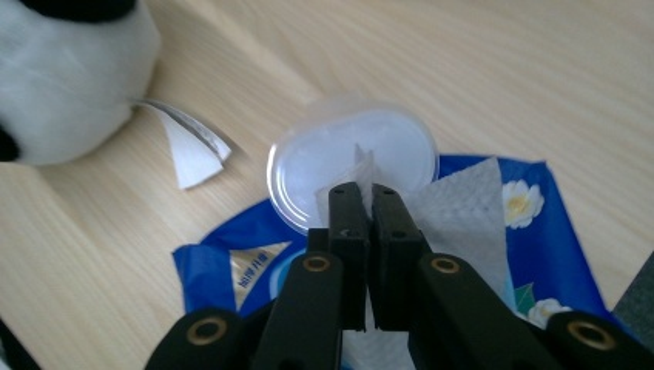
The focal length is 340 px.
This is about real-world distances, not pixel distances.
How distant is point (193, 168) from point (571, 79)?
0.856 feet

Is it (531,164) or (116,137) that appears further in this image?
(116,137)

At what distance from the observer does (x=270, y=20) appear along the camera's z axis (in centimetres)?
24.6

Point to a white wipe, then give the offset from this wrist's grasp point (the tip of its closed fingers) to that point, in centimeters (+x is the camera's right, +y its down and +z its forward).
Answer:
(463, 201), offset (3.9, -0.3, 0.4)

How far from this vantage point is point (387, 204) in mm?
95

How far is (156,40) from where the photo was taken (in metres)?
0.224

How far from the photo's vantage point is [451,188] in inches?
4.83

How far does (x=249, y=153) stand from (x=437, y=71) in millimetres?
141

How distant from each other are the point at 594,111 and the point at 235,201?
0.243m

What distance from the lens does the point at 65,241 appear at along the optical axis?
0.215 metres

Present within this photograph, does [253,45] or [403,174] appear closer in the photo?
[403,174]

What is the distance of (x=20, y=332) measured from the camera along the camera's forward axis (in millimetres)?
203

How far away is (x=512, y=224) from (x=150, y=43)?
0.770ft

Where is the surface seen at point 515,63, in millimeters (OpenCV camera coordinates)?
(131, -84, 229)

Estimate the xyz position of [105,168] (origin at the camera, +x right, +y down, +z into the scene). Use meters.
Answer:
(-0.149, -0.012, 0.225)

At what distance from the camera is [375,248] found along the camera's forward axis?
0.274 feet

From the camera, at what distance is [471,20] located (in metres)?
0.238

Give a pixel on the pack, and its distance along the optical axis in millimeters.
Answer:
[540, 232], 150 millimeters

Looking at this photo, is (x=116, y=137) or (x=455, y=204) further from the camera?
(x=116, y=137)
